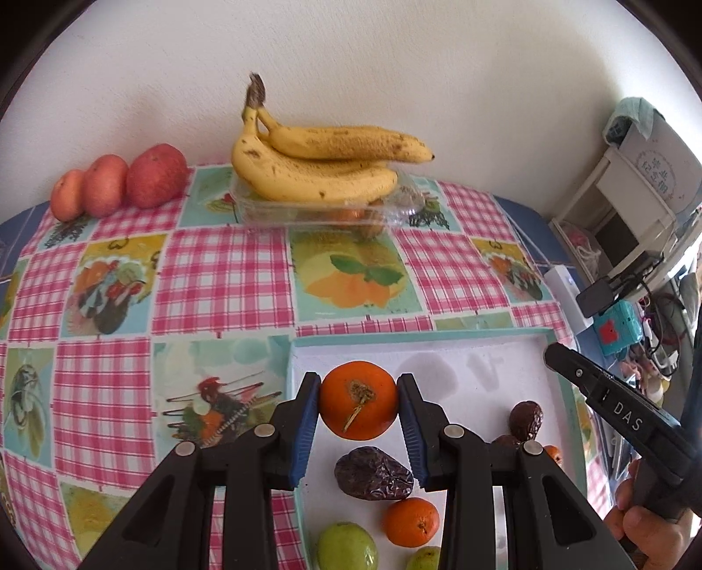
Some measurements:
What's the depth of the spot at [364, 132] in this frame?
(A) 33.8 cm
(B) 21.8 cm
B
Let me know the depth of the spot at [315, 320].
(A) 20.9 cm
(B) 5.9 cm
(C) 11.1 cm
A
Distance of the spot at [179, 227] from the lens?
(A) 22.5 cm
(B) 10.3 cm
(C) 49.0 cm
A
